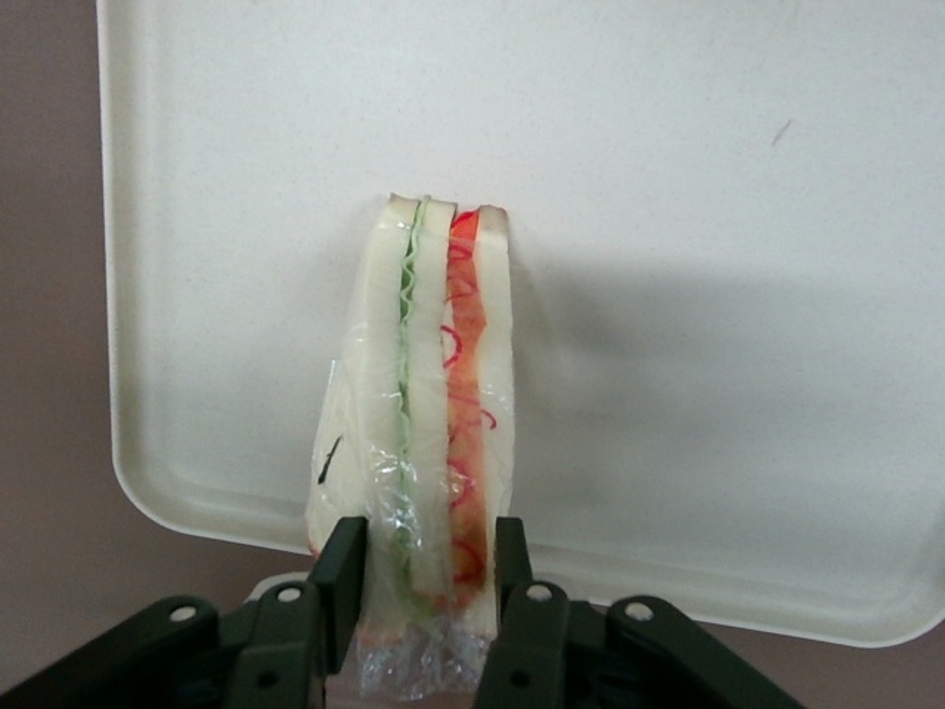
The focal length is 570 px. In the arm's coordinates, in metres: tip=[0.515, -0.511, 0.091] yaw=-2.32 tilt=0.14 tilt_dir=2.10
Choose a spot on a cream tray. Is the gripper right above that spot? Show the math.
Cream tray: pixel (709, 222)
Spot straight below the gripper: (434, 545)
Error right in the image ≈ 0.097 m
Error up in the image ≈ 0.085 m
Image right, in the arm's axes = (cos(yaw), sin(yaw)) = (cos(-2.32), sin(-2.32)) = (-0.681, -0.732)
Image up, in the arm's axes = (-sin(yaw), cos(yaw)) = (0.732, -0.681)
Move = error right × image right + error up × image up = 0.097 × (-0.681, -0.732) + 0.085 × (0.732, -0.681) = (-0.004, -0.129) m
Goal = tip + move = (0.515, -0.511) + (-0.004, -0.129) = (0.511, -0.640) m
Length of the move = √((-0.004)² + (-0.129)²) = 0.129 m
Lined up (within 0.02 m)? 0.129 ≥ 0.02, so no
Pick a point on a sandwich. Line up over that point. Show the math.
Sandwich: pixel (434, 384)
Spot straight below the gripper: (434, 545)
Error right in the image ≈ 0.000 m
Error up in the image ≈ 0.044 m
Image right, in the arm's axes = (cos(yaw), sin(yaw)) = (cos(-2.32), sin(-2.32)) = (-0.681, -0.732)
Image up, in the arm's axes = (-sin(yaw), cos(yaw)) = (0.732, -0.681)
Move = error right × image right + error up × image up = 0.000 × (-0.681, -0.732) + 0.044 × (0.732, -0.681) = (0.032, -0.030) m
Goal = tip + move = (0.515, -0.511) + (0.032, -0.030) = (0.547, -0.541) m
Length of the move = √(0.032² + (-0.030)²) = 0.044 m
Lined up before the move (within 0.02 m)? 0.044 ≥ 0.02, so no
